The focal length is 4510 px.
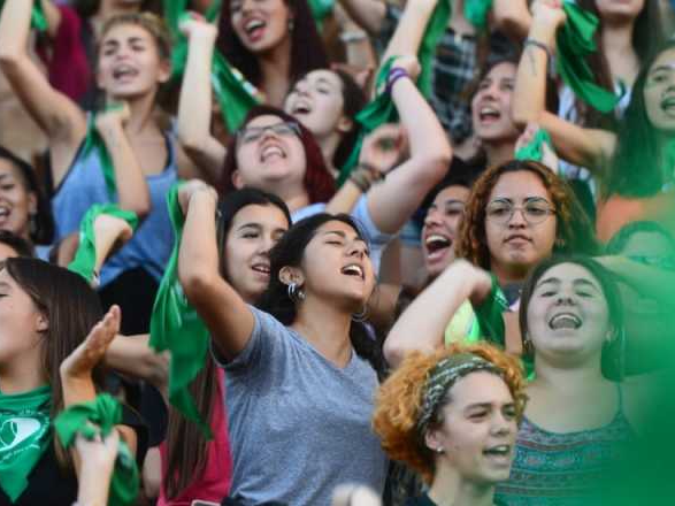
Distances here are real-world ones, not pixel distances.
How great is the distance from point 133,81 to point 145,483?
4.22 m

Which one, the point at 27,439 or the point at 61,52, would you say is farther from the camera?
the point at 61,52

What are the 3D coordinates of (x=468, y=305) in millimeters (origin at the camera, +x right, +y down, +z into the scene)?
(391, 156, 13447)

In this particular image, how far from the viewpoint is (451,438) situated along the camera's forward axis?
37.8ft

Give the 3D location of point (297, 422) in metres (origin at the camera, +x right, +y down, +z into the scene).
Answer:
(-0.11, 0.45, 11.95)

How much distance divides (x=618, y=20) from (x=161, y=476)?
552 centimetres

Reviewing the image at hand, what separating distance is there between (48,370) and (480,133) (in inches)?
179

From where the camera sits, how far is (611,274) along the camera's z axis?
12.9 metres

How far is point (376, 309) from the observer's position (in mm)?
14743

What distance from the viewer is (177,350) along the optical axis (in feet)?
38.9

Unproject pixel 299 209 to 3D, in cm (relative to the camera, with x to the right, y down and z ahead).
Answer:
(-13, -15, 1580)

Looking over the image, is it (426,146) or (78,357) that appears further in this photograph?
(426,146)

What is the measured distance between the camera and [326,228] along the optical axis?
13010mm

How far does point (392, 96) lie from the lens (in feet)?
51.9

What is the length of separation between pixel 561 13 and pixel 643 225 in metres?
2.45

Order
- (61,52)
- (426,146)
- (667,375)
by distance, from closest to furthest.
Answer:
(667,375), (426,146), (61,52)

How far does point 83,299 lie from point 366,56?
630 centimetres

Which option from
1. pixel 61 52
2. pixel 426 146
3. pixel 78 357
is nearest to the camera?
pixel 78 357

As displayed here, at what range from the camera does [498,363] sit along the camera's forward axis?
1174 cm

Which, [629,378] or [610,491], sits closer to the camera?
[610,491]

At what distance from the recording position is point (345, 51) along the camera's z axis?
66.3 feet

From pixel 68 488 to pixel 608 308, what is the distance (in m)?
1.64

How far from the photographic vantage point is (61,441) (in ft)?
36.0
